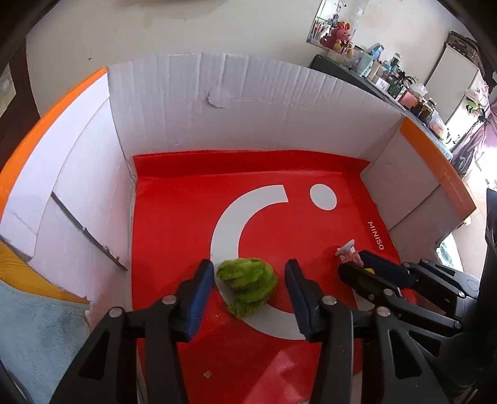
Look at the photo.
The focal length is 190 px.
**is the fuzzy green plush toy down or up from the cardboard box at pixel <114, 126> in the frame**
Down.

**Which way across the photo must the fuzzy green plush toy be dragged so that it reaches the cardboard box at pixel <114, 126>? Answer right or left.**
Left.

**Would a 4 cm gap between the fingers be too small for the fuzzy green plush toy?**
No.

